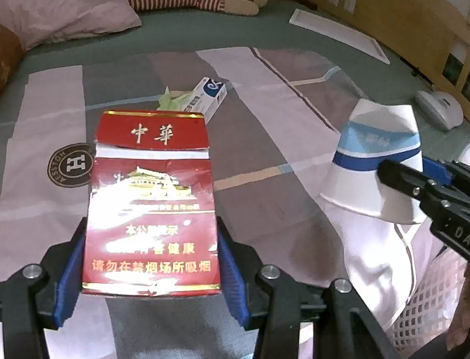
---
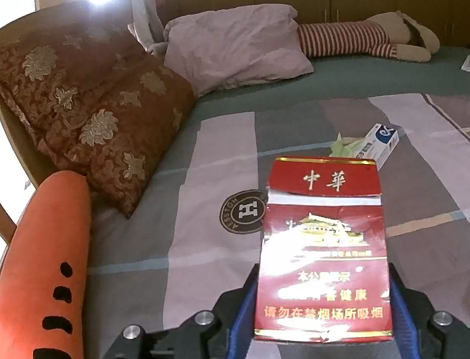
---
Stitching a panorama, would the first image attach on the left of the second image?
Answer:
No.
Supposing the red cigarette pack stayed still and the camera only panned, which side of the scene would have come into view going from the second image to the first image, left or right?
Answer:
Right.
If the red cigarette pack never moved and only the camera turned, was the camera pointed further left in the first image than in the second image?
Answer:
No.
